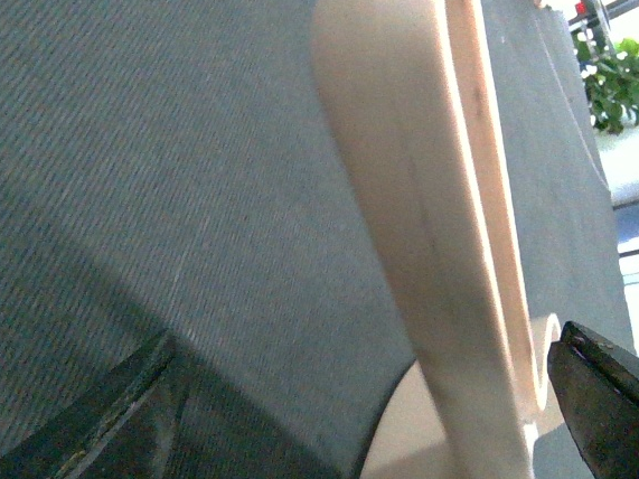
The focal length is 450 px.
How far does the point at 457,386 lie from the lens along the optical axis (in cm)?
8.5

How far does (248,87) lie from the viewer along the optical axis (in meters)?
0.18

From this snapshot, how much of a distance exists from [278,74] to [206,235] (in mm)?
94

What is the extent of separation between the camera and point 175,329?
122mm

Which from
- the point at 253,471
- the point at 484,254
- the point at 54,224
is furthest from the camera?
the point at 253,471

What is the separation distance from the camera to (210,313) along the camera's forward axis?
141 mm

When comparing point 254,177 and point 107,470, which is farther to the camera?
point 254,177

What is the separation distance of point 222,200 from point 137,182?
3.7cm

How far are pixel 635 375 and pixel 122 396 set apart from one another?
8.9cm

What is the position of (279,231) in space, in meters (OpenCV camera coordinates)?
(-0.015, -0.003, 0.175)

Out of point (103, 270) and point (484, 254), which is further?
point (103, 270)

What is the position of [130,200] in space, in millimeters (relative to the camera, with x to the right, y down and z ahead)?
(-51, -10, 123)

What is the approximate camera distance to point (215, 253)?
14.8cm

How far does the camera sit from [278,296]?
16.5cm

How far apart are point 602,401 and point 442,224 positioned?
52 mm

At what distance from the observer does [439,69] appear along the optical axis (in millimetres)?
54

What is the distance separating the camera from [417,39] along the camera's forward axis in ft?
0.18

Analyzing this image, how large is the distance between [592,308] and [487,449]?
556 mm

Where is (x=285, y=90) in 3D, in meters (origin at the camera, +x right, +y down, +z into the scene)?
(-0.015, -0.068, 0.204)

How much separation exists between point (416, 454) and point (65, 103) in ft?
0.50

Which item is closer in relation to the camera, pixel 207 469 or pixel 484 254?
pixel 484 254

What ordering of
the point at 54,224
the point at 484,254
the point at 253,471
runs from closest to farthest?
the point at 484,254
the point at 54,224
the point at 253,471

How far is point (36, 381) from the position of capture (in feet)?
0.34
